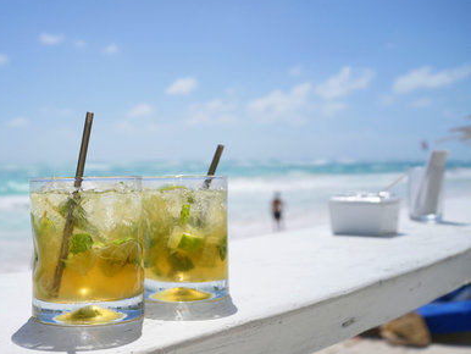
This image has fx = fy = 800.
dist the cocktail glass @ 87,250 to point 200,208?
12.4 centimeters
Please tell me the depth of point 200,208 as seen from the camera.
69.5 centimeters
how far away is point 176,260 from point 198,287
2.9 centimeters
